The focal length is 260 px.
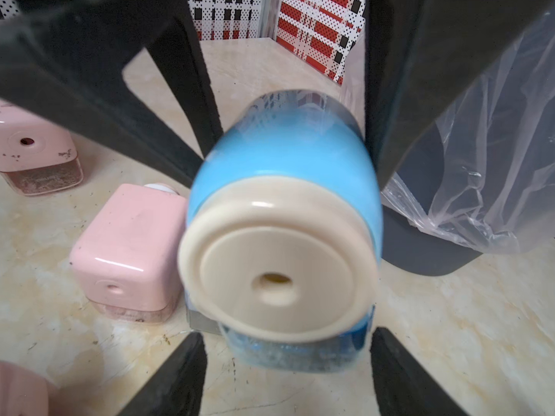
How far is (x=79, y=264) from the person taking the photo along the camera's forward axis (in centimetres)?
15.4

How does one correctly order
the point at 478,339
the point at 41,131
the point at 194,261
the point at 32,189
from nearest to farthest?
the point at 194,261 → the point at 41,131 → the point at 32,189 → the point at 478,339

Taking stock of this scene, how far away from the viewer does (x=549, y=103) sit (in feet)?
0.466

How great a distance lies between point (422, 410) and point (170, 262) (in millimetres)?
151

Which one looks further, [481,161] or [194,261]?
[481,161]

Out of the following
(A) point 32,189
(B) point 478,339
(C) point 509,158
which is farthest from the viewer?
(B) point 478,339

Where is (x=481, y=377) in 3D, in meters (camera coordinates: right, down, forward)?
(0.196, 0.152, 0.244)

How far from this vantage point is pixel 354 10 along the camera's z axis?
0.560m

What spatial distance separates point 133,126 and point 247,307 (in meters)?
0.052

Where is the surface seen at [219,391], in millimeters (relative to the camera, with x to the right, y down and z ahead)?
(-42, 126, 193)

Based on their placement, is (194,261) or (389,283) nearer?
(194,261)

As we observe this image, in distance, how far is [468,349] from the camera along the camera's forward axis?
0.259 meters

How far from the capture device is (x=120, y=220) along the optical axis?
171 mm

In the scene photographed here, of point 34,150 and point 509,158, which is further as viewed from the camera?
point 34,150

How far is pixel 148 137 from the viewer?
0.239 ft

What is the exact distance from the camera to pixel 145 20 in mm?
77

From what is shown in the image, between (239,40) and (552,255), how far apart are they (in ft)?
2.404

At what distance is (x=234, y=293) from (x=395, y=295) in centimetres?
26.8

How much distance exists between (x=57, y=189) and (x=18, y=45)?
10.68 inches

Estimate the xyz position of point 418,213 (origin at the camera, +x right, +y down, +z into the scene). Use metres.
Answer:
(0.131, 0.005, 0.237)

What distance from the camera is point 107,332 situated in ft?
0.658

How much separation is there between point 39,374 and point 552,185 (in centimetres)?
36.4

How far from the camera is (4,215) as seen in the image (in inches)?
9.38
